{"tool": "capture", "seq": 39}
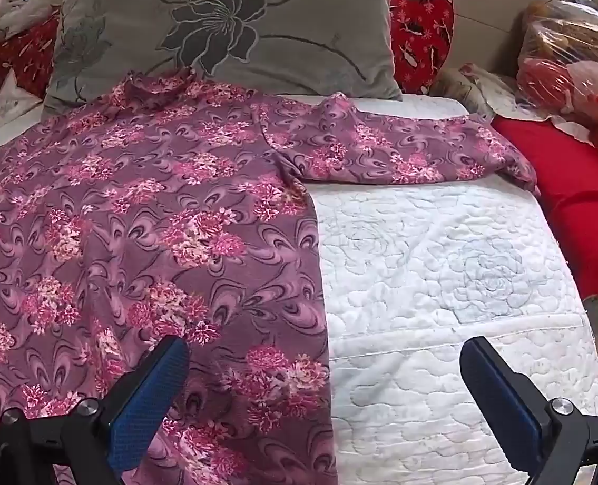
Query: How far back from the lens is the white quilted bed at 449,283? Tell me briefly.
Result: It's about 24.5 centimeters away.
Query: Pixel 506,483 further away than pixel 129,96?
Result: No.
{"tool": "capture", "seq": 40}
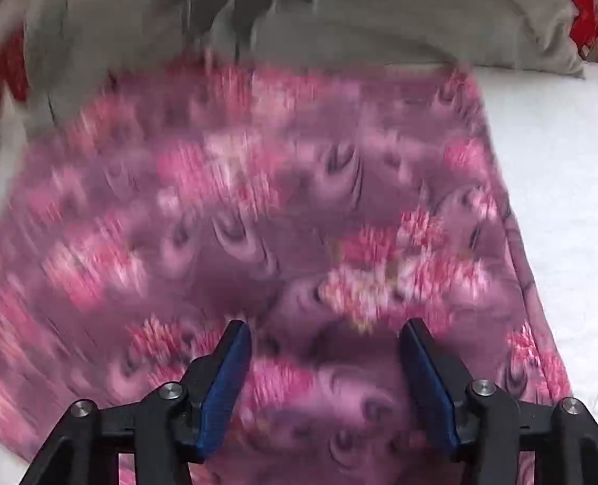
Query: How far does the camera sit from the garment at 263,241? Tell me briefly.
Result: 13.3 centimeters from the camera.
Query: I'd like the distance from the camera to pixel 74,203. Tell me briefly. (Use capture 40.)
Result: I'd say 16.9 centimeters.
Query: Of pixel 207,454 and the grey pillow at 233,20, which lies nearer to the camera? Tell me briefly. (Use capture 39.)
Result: Going with pixel 207,454.
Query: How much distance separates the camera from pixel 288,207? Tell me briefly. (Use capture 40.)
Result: I'd say 14.1 centimeters.
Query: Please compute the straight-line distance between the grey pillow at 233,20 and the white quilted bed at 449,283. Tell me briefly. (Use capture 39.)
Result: My estimate is 46.8 centimeters.
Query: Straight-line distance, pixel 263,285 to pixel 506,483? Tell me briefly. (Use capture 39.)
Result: About 25.2 centimeters, straight-line.
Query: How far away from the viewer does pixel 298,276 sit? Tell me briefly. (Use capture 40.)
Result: Depth: 12.4 centimeters.
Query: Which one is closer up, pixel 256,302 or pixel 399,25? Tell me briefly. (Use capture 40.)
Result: I'd say pixel 256,302.
